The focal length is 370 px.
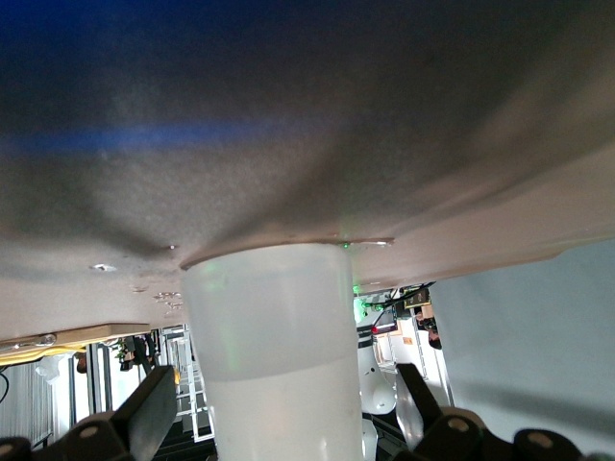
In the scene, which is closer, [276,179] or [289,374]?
[276,179]

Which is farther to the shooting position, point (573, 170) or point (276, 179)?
point (573, 170)

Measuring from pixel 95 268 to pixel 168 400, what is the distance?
0.060 metres

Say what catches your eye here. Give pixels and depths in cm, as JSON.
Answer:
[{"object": "bottle", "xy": [270, 327], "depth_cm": 12.1}]

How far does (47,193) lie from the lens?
0.061 metres

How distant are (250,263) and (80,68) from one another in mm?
93

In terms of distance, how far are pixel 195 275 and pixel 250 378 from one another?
0.042 metres

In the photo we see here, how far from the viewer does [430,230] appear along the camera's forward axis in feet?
0.505

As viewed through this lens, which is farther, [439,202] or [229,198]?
[439,202]

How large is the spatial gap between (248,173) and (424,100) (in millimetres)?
32

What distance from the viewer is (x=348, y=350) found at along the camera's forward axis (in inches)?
5.30

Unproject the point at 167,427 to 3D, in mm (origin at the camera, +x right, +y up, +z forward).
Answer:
(-53, -73, 138)

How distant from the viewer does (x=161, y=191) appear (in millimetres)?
68

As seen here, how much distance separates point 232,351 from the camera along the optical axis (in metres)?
0.122

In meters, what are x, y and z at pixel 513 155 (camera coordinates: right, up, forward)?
(0.044, 0.017, 0.079)

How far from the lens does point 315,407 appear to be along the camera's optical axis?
0.392 feet

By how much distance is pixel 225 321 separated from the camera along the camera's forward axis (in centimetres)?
12.4

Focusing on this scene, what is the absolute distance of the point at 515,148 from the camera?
0.248 ft
